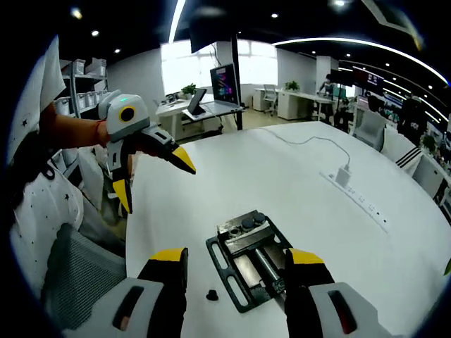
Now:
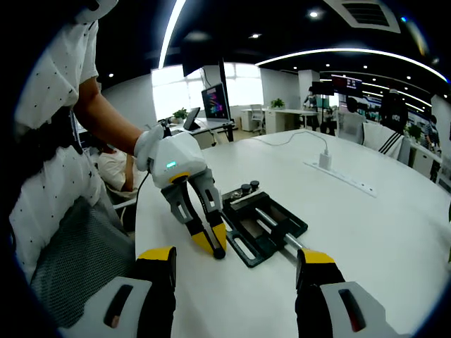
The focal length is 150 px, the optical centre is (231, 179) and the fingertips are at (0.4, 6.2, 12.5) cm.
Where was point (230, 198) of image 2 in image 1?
[228, 234]
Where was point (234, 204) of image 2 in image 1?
[231, 243]
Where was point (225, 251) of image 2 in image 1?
[217, 294]
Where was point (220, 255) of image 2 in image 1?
[213, 298]
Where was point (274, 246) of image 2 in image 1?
[267, 297]
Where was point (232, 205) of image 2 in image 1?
[229, 245]
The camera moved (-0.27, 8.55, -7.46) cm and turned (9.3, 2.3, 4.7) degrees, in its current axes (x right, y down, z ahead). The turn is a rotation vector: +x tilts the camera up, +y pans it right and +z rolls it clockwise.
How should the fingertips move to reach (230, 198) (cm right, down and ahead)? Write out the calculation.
Same point in image 1: (228, 234)
Lens distortion: small
Corrected for the turn = (228, 234) rotated by (-9.3, -2.3, -4.7) degrees = (227, 264)
Disparity in y = 264 - 198 = 66 px
Pixels from centre = 264 - 179 = 85 px
Depth = (focal length * move down - pixels from centre * move ahead) / disparity = (150 * 8.55 - 85 * (-7.46)) / 66 = (1282.5 - (-634.1)) / 66 = 1916.6 / 66 = 29.0 cm
Right of the camera ≈ -0.2 cm
Down from the camera ≈ 3.9 cm
Offset = (right, down, depth) - fingertips = (-0.2, 3.9, 29.0) - (0.4, 6.2, 12.5) = (-0.6, -2.3, 16.5) cm
Between the fingers? no
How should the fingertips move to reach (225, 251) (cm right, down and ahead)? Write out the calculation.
Same point in image 1: (217, 294)
Lens distortion: too large to triangulate
Depth by eye ≈ 22.0 cm
Right of the camera ≈ -1.1 cm
Down from the camera ≈ 11.6 cm
Offset = (right, down, depth) - fingertips = (-1.1, 11.6, 22.0) - (0.4, 6.2, 12.5) = (-1.5, 5.4, 9.5) cm
Between the fingers? no
